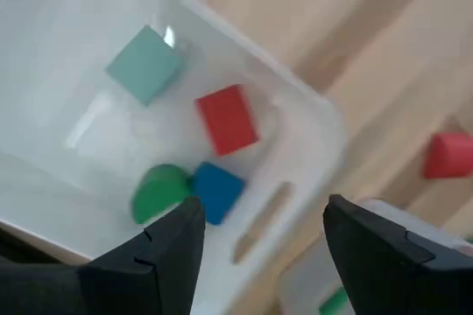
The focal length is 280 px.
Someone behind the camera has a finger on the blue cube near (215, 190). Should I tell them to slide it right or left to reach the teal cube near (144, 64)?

left

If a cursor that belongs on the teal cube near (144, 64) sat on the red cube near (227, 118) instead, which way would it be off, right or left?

right

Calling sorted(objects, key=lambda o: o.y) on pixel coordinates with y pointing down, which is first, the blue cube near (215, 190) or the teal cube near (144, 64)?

the teal cube

